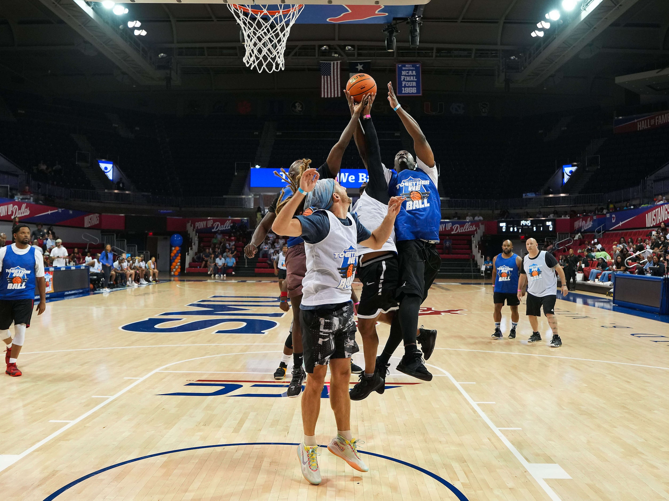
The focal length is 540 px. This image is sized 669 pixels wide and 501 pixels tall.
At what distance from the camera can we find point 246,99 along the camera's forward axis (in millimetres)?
38063

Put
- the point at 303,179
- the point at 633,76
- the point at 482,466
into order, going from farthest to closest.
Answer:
the point at 633,76, the point at 482,466, the point at 303,179

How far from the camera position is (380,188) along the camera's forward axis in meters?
4.54

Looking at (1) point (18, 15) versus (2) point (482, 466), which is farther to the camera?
(1) point (18, 15)

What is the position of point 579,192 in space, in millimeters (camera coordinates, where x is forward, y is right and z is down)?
(31725, 14249, -3387)

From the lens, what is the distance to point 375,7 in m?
16.6

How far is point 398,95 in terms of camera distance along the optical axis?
2796cm

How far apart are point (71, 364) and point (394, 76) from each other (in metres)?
32.5

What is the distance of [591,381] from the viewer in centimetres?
655

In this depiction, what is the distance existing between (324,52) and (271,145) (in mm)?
9791

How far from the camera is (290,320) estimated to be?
1234cm

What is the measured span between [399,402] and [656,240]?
1713 cm

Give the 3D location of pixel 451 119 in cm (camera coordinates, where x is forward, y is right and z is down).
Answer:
(3793, 818, -917)

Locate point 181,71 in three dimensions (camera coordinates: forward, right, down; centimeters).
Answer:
(3471, -981, -1154)

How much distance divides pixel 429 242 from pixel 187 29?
83.5ft

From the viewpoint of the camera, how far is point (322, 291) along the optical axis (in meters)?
3.68

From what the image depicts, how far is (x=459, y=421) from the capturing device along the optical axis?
16.1 feet

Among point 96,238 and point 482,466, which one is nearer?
point 482,466

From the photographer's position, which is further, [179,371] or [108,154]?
[108,154]

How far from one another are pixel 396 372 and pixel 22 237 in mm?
5075

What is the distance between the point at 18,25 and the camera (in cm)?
2669

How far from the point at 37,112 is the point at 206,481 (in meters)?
35.7

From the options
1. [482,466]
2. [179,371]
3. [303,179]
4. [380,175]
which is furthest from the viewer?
[179,371]
